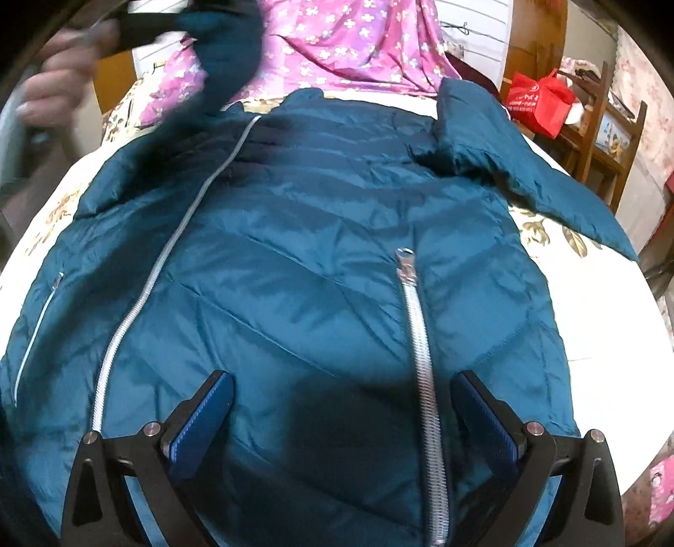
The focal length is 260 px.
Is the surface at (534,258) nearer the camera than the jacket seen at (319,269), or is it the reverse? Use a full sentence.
Of the two, the surface at (534,258) and the jacket seen at (319,269), the one nearest the camera is the jacket seen at (319,269).
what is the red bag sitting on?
a wooden chair
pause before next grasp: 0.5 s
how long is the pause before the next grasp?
the pause is 0.5 s.
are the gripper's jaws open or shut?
the jaws are wide open.
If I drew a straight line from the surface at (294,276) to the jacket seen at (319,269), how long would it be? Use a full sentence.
A string stretched from the surface at (294,276) to the jacket seen at (319,269) would measure 15 millimeters.
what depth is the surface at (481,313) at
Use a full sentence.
The image puts the surface at (481,313) at a depth of 128 millimeters.
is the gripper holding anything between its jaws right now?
no, nothing is gripped
